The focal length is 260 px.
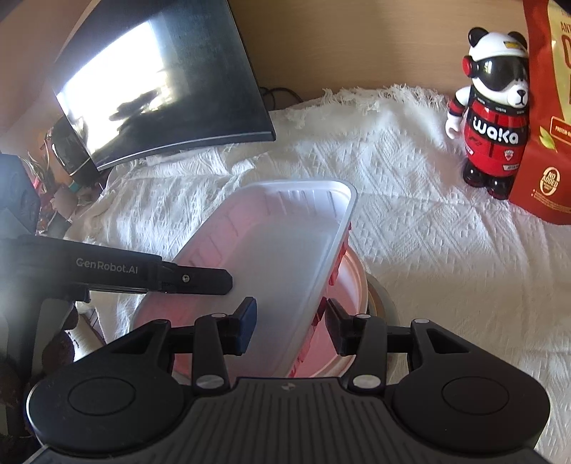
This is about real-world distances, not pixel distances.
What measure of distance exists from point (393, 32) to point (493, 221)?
1.050ft

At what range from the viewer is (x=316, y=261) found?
0.533ft

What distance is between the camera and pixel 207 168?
480 millimetres

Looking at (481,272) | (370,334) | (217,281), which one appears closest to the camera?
(370,334)

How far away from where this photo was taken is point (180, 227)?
0.44m

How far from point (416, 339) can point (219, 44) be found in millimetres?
426

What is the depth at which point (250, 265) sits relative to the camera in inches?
6.93

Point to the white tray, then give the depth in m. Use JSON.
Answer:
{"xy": [281, 257], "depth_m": 0.172}

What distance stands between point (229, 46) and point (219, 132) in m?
0.17

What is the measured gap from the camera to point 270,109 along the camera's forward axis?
1.650ft

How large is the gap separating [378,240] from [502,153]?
21.4cm

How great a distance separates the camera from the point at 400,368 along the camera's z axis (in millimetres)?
232

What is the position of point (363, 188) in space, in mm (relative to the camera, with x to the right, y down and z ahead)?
(117, -81, 399)

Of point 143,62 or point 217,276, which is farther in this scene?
point 143,62

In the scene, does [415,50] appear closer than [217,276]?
No

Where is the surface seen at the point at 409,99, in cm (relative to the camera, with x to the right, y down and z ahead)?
(19.7, -22.9, 35.6)

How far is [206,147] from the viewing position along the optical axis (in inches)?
19.37

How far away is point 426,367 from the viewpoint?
0.185 feet
